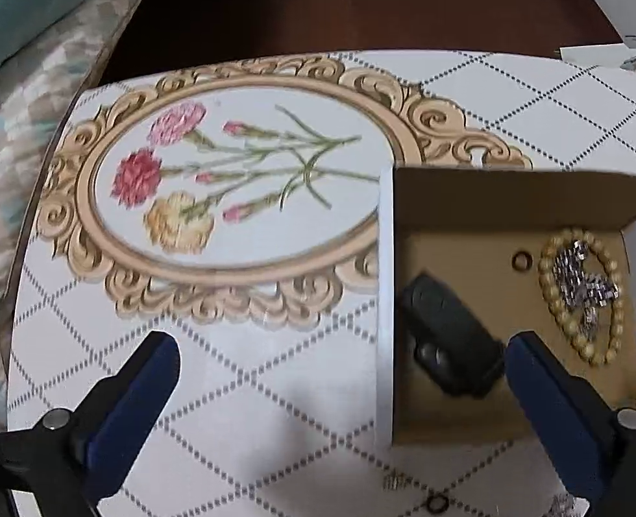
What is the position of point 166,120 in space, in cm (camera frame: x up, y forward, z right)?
(10.5, 28.5, -12.1)

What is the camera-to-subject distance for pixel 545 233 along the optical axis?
222mm

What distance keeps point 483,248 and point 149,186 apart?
0.229 meters

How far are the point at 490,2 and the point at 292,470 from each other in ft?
3.975

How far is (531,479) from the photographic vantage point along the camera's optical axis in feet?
0.594

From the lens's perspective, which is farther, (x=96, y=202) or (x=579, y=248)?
(x=96, y=202)

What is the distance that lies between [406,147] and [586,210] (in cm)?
12.5

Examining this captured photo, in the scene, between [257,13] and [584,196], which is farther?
[257,13]

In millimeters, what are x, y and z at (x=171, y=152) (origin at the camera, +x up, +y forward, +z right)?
(77, 275, -109)

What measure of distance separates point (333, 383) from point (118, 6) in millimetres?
516

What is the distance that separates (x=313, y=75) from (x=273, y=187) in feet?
0.332

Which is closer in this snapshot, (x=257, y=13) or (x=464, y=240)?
(x=464, y=240)

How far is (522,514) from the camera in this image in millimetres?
174

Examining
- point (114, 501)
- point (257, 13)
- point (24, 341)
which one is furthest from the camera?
point (257, 13)

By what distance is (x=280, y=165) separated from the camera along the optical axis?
0.855ft

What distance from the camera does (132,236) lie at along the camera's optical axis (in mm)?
255

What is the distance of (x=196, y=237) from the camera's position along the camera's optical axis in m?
0.250

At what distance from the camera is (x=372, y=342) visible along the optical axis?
0.717 feet

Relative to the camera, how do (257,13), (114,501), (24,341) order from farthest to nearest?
(257,13) > (24,341) > (114,501)

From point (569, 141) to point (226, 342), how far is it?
0.276 m

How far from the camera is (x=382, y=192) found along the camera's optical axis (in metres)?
0.168

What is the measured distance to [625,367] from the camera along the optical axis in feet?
0.624

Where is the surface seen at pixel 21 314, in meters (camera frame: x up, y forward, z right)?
(-0.049, 0.243, -0.228)
